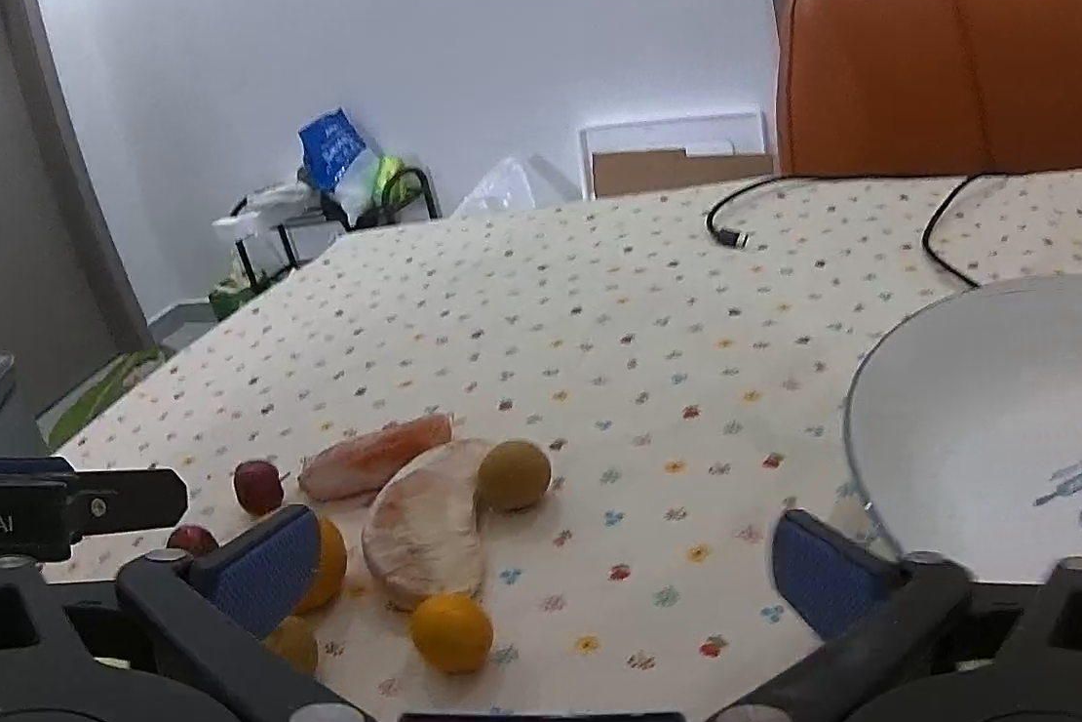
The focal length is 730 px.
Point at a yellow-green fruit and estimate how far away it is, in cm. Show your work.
Position in the image: (513, 476)
Edges: (478, 475), (551, 475)
Apparent span = 551 - 478 = 73 px
True span ≈ 2.7 cm
Distance = focal length * true span / apparent span = 730 * 2.7 / 73 = 27.0 cm
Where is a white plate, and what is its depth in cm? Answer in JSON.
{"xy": [989, 415], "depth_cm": 23.2}
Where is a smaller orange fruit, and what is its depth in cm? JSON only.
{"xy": [453, 634], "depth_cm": 19.7}
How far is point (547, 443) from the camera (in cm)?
30.1
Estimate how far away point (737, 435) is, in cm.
27.4
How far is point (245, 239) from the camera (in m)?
2.15
